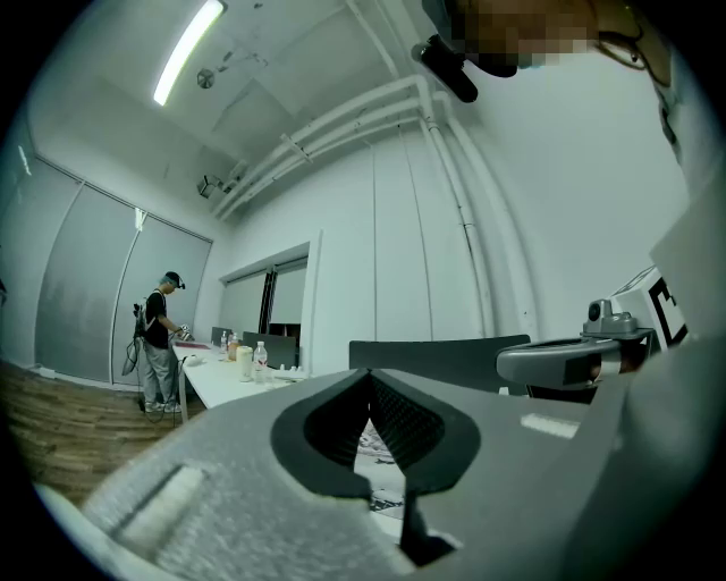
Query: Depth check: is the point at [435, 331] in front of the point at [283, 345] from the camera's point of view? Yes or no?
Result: Yes.
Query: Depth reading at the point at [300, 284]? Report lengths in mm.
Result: 1590
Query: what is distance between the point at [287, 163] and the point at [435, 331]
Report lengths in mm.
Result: 2174
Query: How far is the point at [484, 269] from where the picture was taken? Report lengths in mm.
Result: 696
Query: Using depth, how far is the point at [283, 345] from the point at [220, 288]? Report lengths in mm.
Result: 2294
